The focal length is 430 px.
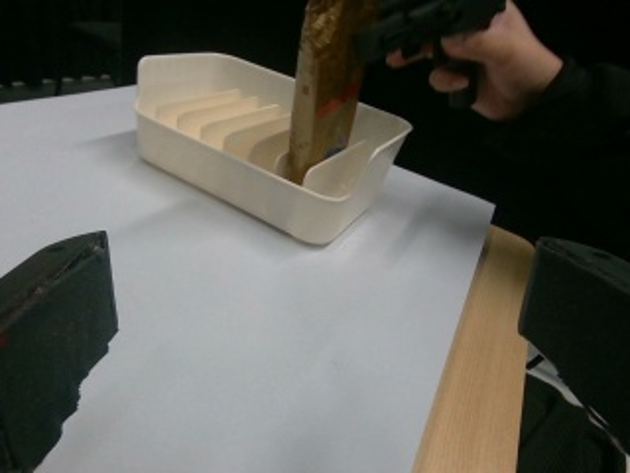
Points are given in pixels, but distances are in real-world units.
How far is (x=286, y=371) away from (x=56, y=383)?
188 millimetres

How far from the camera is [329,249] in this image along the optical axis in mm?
362

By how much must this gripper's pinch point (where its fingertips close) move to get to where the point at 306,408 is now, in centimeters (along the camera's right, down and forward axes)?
(-0.5, 8.4, 11.2)

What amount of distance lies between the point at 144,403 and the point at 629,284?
201 mm

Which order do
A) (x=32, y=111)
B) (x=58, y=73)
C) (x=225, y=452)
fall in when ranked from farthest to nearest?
(x=58, y=73) > (x=32, y=111) > (x=225, y=452)

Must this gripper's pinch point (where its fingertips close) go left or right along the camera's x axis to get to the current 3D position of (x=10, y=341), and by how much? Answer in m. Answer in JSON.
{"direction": "left", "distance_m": 0.040}

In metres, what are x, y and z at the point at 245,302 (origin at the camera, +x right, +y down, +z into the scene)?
(-0.047, 0.044, 0.280)

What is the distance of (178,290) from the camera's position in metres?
0.272

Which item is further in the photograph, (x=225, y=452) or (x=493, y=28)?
(x=493, y=28)

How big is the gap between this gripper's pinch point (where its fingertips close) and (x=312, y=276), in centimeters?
21.1

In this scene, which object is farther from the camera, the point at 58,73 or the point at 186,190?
the point at 58,73

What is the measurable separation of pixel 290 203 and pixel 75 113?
300mm

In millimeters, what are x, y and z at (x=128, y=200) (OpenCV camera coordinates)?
(-155, -30, 343)

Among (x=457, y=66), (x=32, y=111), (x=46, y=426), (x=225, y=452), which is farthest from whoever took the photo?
(x=32, y=111)

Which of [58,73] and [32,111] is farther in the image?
[58,73]

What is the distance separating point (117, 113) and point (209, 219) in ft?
0.790

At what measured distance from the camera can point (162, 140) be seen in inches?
14.61

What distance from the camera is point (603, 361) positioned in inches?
2.70

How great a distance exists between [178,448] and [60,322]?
0.497ft

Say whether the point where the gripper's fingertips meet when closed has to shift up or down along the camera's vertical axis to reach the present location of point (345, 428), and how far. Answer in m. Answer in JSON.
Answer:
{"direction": "down", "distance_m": 0.092}

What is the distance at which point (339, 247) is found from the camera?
1.215 feet

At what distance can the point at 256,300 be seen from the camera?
0.285 metres

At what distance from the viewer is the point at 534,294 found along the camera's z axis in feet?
0.265

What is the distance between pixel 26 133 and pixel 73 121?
0.191 feet

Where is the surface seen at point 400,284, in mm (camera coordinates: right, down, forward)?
(67, 38, 347)

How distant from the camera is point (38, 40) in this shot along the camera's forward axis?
201.2 cm

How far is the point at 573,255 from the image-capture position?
7.5 cm
